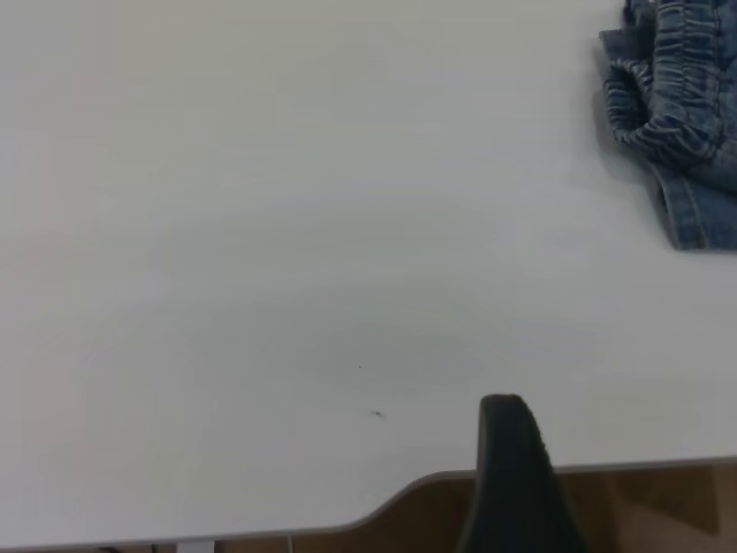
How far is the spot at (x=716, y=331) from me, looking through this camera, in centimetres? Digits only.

43.4

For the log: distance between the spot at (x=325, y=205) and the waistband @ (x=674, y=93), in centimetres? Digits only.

24.7

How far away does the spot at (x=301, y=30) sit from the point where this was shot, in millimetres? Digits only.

551

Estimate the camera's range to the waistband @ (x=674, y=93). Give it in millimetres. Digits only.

480

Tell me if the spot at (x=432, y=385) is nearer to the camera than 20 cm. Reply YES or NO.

NO

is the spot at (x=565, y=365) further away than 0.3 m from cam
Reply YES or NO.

YES

